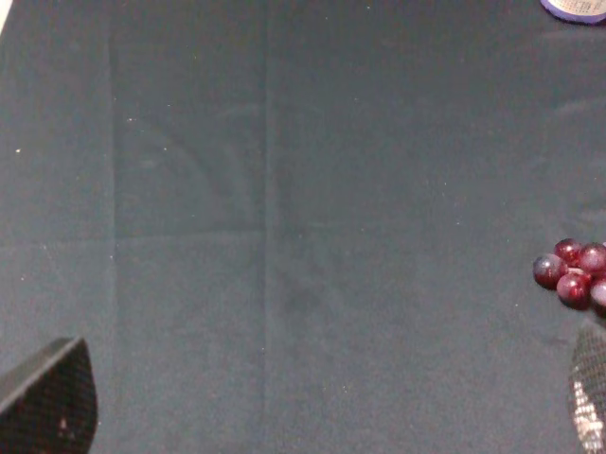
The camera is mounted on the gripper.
Guess how far pixel (58, 228) is from the lens. In metres, please. -> The depth is 0.412m.
Give me the range from the camera to pixel (89, 274). In metres, please. -> Estimated at 0.392m.
Compare the depth of pixel (439, 120) and pixel (207, 389); which is closer to the camera? -> Pixel (207, 389) is the nearer one.
Roughly how far is pixel (439, 120) from pixel (14, 22) in the actual scene? In metres, please. -> Estimated: 0.390m.
Depth check: is pixel (26, 196) in front of pixel (14, 22) from the camera's point of view? -> Yes
